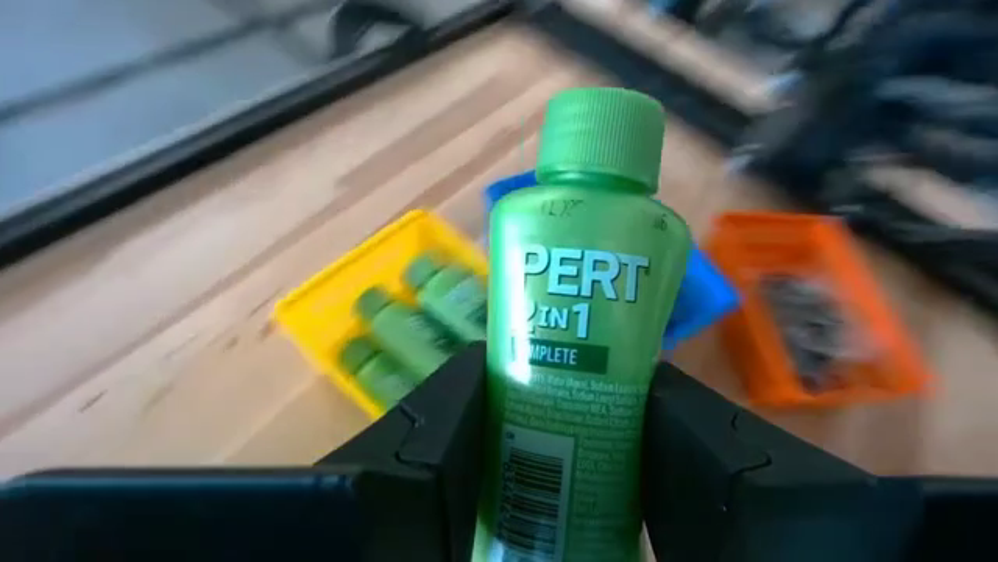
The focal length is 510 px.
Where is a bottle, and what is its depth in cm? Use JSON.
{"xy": [590, 242], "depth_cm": 7.9}
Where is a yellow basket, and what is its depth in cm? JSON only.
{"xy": [314, 313], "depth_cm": 27.0}
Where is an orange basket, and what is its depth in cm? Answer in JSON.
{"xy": [767, 247], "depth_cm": 39.4}
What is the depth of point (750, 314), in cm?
33.7
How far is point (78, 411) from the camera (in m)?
0.260
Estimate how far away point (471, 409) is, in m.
0.077
